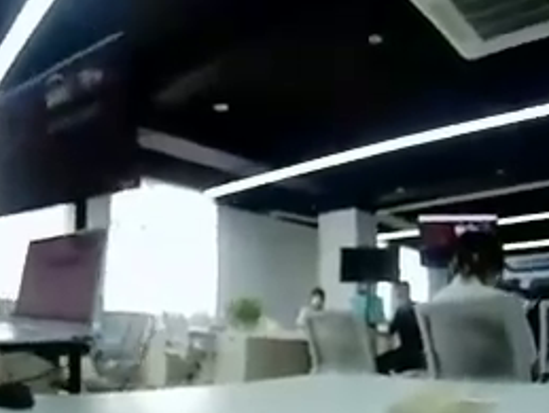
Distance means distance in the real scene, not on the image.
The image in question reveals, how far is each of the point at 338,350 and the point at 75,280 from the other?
1.650 m

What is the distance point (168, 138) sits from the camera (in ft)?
15.389

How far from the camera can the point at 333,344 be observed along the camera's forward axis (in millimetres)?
2305

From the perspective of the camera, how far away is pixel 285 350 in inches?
168.16

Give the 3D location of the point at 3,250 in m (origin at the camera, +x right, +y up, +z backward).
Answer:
(-2.951, -0.450, -4.267)

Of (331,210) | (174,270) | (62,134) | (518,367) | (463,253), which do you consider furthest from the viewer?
(331,210)

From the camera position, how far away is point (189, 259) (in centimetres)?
590.2

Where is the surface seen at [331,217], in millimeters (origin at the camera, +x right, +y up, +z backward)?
(866, -145, -6740)

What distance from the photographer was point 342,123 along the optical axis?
4.352 meters

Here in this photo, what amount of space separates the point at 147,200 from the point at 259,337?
2538 millimetres

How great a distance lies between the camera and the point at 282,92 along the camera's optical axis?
3866 mm

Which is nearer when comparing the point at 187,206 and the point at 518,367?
the point at 518,367

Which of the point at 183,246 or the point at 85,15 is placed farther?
the point at 183,246

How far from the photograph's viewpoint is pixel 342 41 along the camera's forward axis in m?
3.112

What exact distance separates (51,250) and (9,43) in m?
2.225

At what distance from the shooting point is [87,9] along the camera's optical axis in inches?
106.38

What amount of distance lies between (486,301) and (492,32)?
5.976 ft

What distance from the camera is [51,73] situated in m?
1.025

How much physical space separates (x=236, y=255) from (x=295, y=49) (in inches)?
141.33

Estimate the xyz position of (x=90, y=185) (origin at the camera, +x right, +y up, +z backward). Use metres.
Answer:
(-0.414, 0.054, -0.958)

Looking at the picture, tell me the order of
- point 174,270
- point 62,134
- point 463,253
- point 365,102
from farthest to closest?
point 174,270 → point 365,102 → point 463,253 → point 62,134

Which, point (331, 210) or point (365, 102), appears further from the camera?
point (331, 210)

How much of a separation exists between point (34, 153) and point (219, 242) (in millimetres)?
5153
